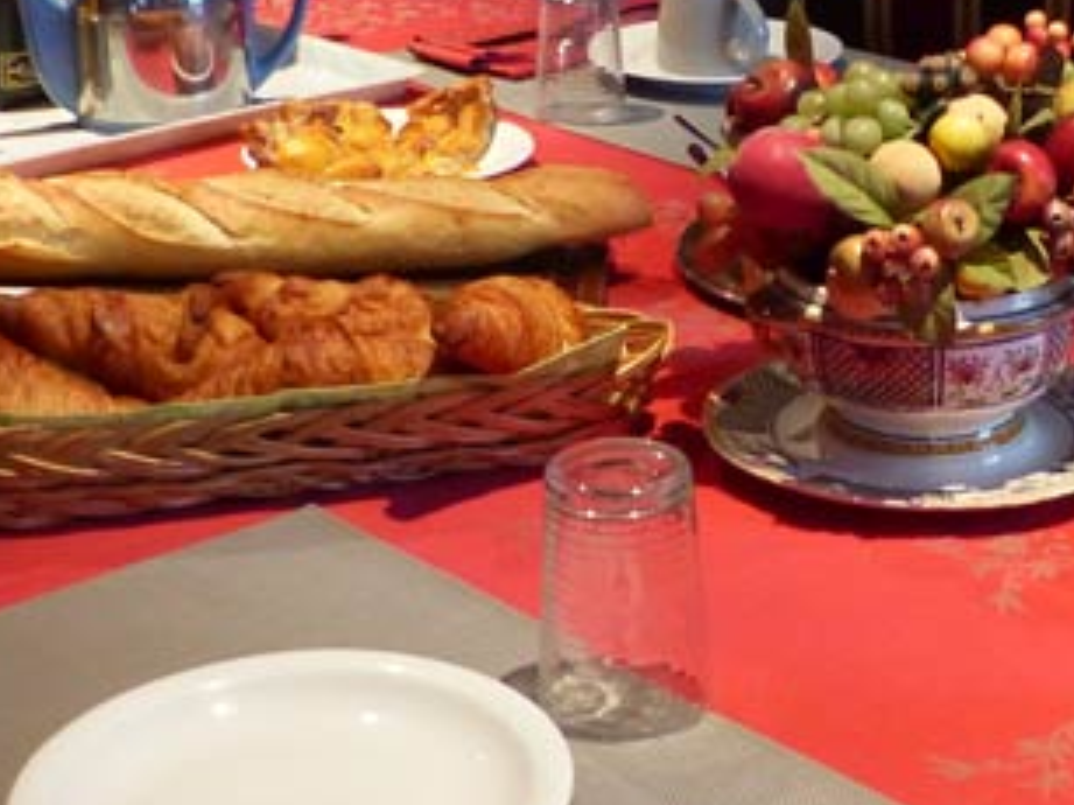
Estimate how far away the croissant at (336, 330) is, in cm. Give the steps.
Edge pixels: (213, 307), (432, 307)
Real size ≈ 10.6 cm
Size in pixels = 432 - 213 = 219 px
Focal length ≈ 2390 px
Depth = focal length * real size / size in pixels = 2390 * 10.6 / 219 = 115.7 cm
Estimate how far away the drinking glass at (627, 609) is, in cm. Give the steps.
Edge pixels: (618, 437), (616, 743)
Real size ≈ 11.8 cm
Size in pixels = sqrt((618 - 616)^2 + (743 - 437)^2) = 306 px
Depth = focal length * real size / size in pixels = 2390 * 11.8 / 306 = 92.2 cm
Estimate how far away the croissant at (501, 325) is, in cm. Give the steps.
Edge pixels: (434, 337), (584, 312)
Real size ≈ 7.2 cm
Size in pixels = sqrt((584 - 434)^2 + (337 - 312)^2) = 152 px
Depth = focal length * real size / size in pixels = 2390 * 7.2 / 152 = 113.2 cm
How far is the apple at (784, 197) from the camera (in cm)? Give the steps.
Edge pixels: (755, 131), (808, 251)
Real size ≈ 5.9 cm
Size in pixels = sqrt((808 - 755)^2 + (251 - 131)^2) = 131 px
Depth = focal length * real size / size in pixels = 2390 * 5.9 / 131 = 107.6 cm
